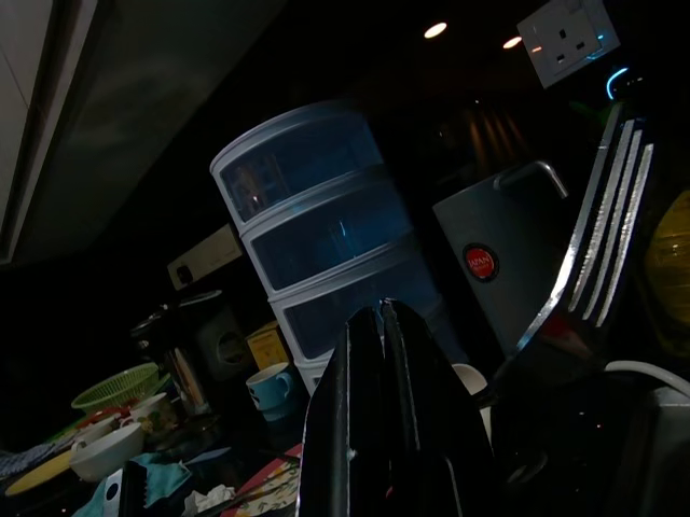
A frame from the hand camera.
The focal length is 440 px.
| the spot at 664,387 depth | 414 millimeters. |
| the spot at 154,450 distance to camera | 822 millimeters. |
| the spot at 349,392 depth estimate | 75 millimeters. |
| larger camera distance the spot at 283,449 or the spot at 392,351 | The spot at 283,449. |
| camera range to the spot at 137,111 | 776 millimeters. |
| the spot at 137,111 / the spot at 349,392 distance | 844 millimeters. |
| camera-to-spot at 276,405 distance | 742 millimeters. |
